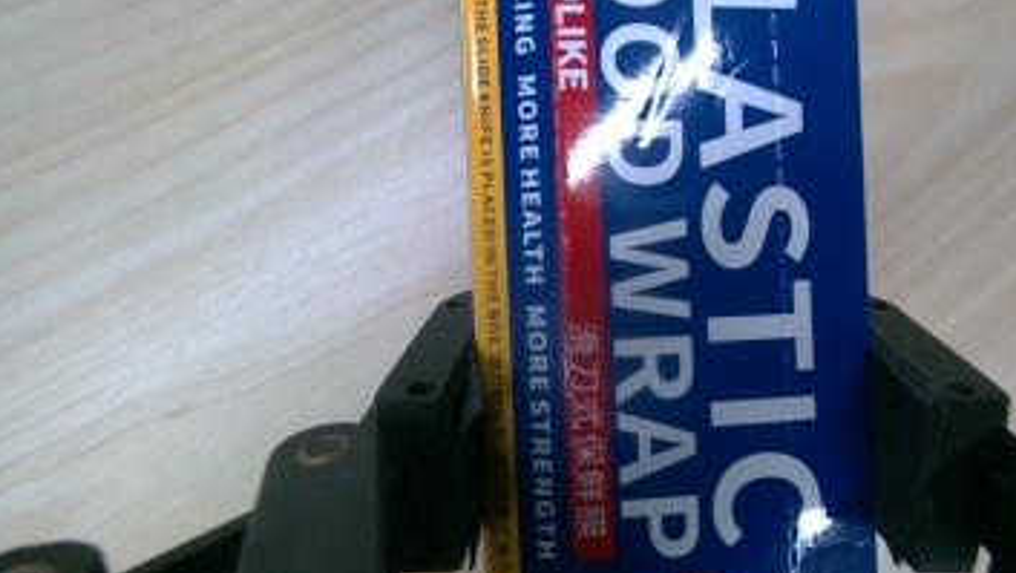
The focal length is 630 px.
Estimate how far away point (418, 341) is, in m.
0.085
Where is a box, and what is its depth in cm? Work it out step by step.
Location: (663, 105)
Edge pixels: (477, 301), (865, 284)
Span in the image = √((865 − 477)² + (301 − 284)²) = 388 px
Actual span ≈ 5.3 cm
Distance = focal length × actual span ÷ span in the image = 630 × 5.3 ÷ 388 = 8.6 cm
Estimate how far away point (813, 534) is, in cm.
8.3
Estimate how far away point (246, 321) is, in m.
0.124
